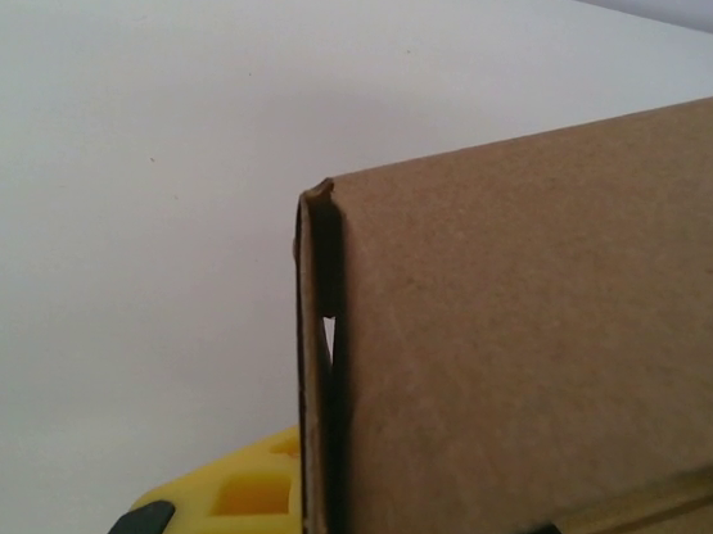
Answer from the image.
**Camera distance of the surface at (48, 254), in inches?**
8 inches

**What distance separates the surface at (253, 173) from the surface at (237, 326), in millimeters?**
83 millimeters

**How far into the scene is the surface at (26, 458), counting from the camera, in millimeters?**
178 millimeters

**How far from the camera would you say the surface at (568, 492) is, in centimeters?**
5 centimeters

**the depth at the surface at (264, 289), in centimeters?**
24 centimeters

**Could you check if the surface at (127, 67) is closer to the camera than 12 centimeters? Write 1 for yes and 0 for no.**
0

